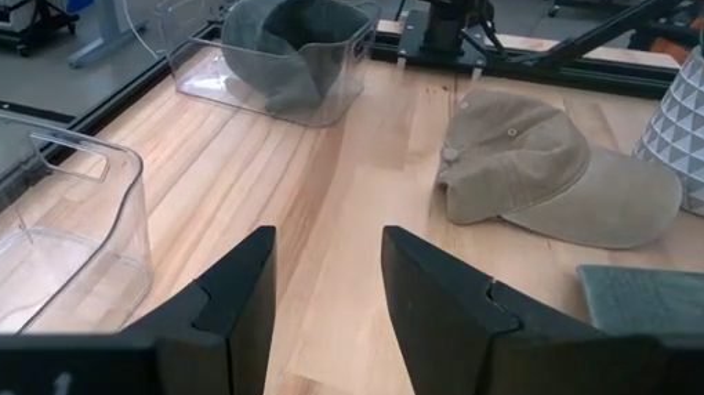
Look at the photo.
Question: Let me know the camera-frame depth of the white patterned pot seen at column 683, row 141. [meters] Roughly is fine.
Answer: 0.41

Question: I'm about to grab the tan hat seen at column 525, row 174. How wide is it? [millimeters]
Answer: 109

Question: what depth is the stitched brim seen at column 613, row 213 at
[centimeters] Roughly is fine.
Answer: 38

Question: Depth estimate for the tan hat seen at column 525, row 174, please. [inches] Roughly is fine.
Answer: 15

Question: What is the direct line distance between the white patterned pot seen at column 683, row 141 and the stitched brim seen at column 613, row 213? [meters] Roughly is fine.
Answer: 0.11

